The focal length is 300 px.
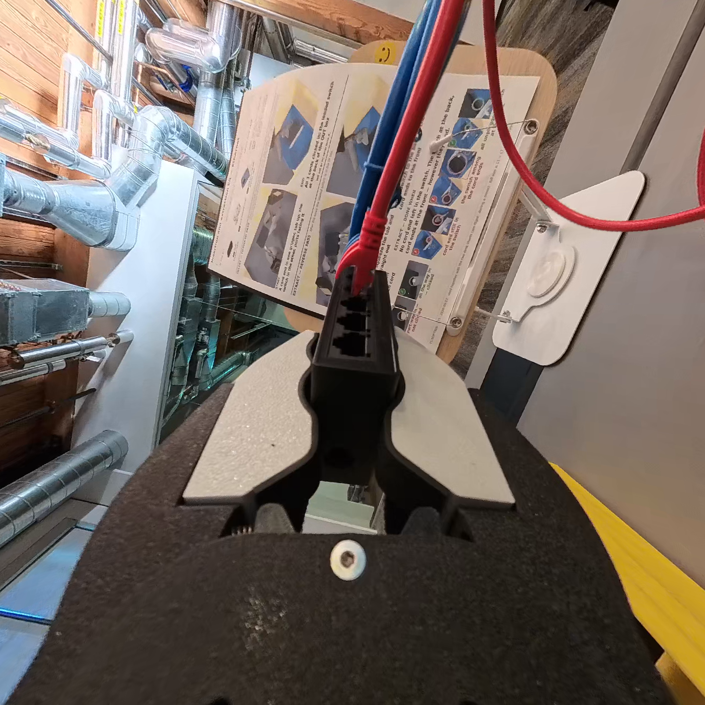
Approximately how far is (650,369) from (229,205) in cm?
56.7

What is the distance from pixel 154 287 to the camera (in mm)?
2586

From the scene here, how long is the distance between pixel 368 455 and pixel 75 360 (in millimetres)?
3639

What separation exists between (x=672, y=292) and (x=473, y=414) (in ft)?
0.967

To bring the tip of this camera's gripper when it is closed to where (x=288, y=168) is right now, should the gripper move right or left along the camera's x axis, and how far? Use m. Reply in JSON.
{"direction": "left", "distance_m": 0.083}

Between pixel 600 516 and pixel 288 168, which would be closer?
pixel 600 516

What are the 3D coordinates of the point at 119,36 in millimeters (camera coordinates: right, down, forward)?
(-1568, -2129, 1991)

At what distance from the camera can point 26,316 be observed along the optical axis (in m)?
1.737

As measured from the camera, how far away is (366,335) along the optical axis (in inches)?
3.71

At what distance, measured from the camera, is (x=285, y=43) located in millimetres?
3463

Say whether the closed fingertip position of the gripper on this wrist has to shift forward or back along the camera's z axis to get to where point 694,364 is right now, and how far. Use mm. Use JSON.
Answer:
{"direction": "forward", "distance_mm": 76}

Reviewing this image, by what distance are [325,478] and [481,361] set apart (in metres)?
0.475

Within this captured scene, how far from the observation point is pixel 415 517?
5.8cm

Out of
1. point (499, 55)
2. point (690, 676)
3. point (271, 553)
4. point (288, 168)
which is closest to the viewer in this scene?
point (271, 553)

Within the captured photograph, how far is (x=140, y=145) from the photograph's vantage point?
215.5 centimetres

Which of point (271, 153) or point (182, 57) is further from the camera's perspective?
point (182, 57)

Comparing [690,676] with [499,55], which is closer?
[690,676]

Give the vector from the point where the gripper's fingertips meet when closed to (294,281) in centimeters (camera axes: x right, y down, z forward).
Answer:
(-7.5, -8.6, 24.6)

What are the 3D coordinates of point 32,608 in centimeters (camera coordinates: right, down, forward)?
(-228.0, 182.5, 210.5)

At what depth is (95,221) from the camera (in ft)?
6.833

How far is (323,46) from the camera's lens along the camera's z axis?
12.015 ft

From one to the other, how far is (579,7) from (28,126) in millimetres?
3522

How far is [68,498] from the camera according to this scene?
288.1 centimetres

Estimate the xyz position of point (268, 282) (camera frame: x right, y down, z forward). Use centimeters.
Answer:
(-11.7, -9.7, 41.1)

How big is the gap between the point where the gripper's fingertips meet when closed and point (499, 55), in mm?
352

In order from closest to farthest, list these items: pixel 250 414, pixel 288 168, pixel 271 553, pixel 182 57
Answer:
pixel 271 553, pixel 250 414, pixel 288 168, pixel 182 57

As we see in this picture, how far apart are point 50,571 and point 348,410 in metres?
3.710
